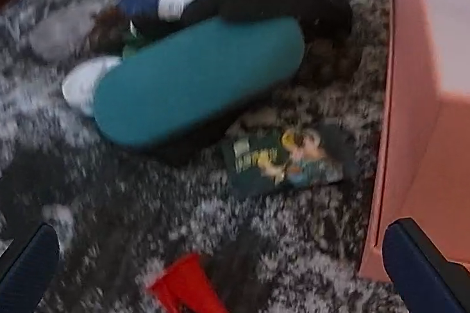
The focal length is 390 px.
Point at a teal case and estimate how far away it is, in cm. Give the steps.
Position in the image: (206, 71)
Opposite edges: (97, 123), (299, 27)
Size in the image = sqrt((299 - 97)**2 + (123 - 27)**2) = 224 px
Actual size ~ 16.2 cm
Depth = focal length * actual size / size in the image = 390 * 16.2 / 224 = 28.2 cm
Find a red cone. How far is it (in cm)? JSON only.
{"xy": [184, 285], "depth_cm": 19.1}
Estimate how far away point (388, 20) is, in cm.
38.9
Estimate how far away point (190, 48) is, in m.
0.274
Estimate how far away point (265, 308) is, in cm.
18.5
